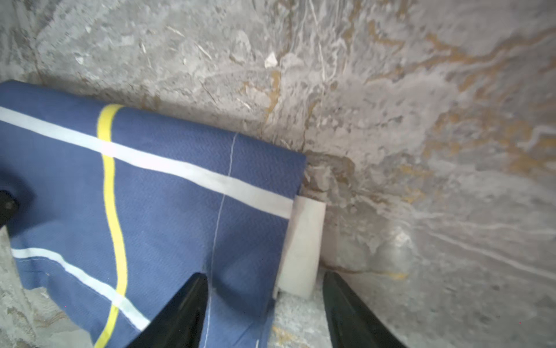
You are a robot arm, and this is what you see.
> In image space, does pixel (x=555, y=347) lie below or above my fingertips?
below
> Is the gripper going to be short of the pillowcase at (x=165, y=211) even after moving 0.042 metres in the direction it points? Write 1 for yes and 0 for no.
0
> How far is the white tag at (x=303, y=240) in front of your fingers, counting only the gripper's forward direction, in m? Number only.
0.007
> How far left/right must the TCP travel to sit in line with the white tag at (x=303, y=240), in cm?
1.5 to the right
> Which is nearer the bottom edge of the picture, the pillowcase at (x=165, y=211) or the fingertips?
the fingertips
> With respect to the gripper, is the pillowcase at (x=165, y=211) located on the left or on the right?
left
